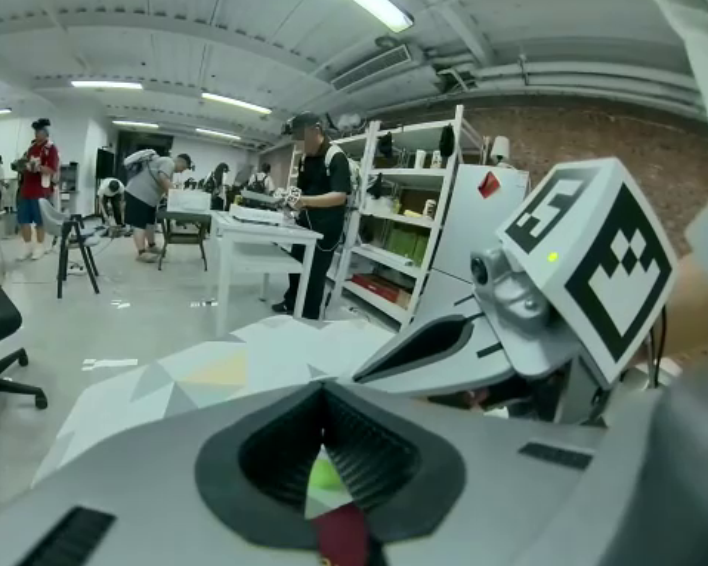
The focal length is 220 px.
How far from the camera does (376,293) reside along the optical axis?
247.0 centimetres

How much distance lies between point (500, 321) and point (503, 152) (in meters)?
2.082

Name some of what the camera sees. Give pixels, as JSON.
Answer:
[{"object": "booklet", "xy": [345, 550]}]

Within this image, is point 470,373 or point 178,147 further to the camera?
point 178,147

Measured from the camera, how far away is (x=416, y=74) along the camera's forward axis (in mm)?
1750

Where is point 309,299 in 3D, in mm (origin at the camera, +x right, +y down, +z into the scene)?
(-351, 133, 1751)

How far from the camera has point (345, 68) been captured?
7.194 ft

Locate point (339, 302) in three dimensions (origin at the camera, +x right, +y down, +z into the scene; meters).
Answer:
(-0.161, 0.215, 2.477)

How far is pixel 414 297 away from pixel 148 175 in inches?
122.99

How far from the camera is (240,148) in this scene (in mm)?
4448

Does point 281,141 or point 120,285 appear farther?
point 281,141

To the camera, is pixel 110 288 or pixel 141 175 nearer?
pixel 110 288

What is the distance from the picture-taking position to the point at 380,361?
165 mm

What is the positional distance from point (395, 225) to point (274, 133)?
430.0 cm

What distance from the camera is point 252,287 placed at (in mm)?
2192

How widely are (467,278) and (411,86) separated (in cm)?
217.6

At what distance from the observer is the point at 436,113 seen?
217.3cm

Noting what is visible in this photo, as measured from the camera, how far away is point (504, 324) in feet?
0.371
